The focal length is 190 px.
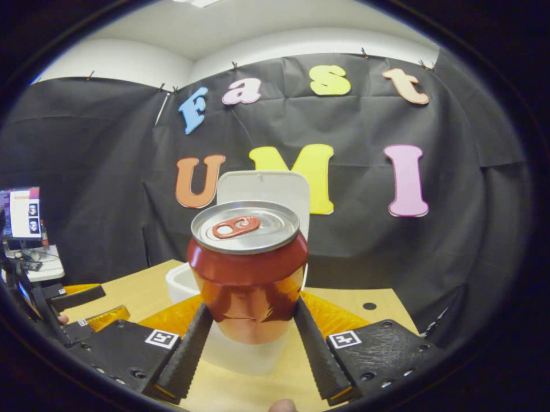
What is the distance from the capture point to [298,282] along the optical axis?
92mm

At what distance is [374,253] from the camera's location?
0.589 meters

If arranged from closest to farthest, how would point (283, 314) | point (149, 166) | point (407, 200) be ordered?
point (283, 314) → point (407, 200) → point (149, 166)

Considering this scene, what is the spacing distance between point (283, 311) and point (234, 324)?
0.034 metres

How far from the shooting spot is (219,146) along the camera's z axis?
83.4 cm

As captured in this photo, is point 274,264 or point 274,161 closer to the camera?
point 274,264

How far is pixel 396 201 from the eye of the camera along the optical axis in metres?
0.545

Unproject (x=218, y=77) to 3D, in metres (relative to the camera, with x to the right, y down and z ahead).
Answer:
(-0.337, -0.970, 0.871)

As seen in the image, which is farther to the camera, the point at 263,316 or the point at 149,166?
the point at 149,166

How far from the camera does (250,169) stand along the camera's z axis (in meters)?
0.776

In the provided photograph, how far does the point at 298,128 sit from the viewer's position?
706 mm

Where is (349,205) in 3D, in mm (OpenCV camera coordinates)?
(271, -3, 626)

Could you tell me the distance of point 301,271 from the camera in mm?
90

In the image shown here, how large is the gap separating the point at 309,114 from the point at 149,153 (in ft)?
3.403

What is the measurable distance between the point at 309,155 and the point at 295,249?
663 mm

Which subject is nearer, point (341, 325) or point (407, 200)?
point (341, 325)

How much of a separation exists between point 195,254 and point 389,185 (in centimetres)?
67.0

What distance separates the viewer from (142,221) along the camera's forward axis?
3.126ft

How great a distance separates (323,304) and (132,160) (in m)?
1.297

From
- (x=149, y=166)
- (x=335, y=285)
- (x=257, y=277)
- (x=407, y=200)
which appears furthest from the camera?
(x=149, y=166)

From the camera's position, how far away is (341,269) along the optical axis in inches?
25.10

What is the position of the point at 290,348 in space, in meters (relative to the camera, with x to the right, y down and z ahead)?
(0.052, 0.391, 0.313)

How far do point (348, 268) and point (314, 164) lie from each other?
0.474 metres
